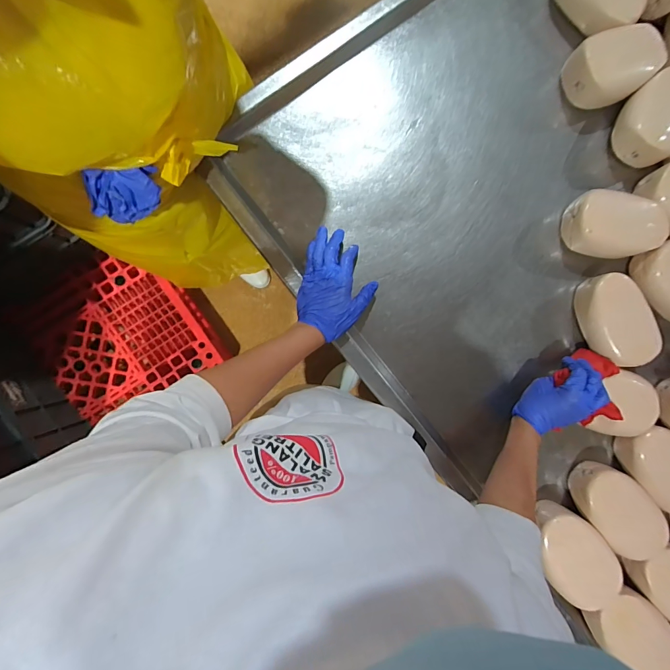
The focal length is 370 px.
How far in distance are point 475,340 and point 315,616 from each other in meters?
0.502

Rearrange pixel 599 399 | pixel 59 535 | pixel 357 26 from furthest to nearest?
pixel 357 26, pixel 599 399, pixel 59 535

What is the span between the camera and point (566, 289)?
22.89 inches

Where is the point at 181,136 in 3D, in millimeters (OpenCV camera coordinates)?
(-175, -230, 436)

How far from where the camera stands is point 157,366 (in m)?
1.210

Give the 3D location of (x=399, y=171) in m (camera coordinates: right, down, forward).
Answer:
(0.109, -0.268, 0.587)

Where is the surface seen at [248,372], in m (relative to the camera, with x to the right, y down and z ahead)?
(-0.102, 0.046, 0.461)

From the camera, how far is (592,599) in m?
0.526

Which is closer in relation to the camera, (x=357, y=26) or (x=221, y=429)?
(x=221, y=429)

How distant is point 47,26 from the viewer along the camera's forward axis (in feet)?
0.946

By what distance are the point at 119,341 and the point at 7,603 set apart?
1.208 metres

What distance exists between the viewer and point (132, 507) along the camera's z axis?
180 mm

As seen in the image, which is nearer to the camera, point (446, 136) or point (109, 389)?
point (446, 136)

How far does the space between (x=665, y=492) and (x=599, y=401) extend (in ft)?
0.742

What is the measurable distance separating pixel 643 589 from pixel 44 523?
80.1 cm

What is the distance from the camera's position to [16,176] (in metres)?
0.461

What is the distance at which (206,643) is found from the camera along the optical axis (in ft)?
0.472

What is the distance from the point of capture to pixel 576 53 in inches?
21.37

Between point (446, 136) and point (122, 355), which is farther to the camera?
point (122, 355)

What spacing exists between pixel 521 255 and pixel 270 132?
1.484ft

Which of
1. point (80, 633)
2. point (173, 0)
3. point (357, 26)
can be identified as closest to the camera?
point (80, 633)

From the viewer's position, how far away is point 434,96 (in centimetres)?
58.6

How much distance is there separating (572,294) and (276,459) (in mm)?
568
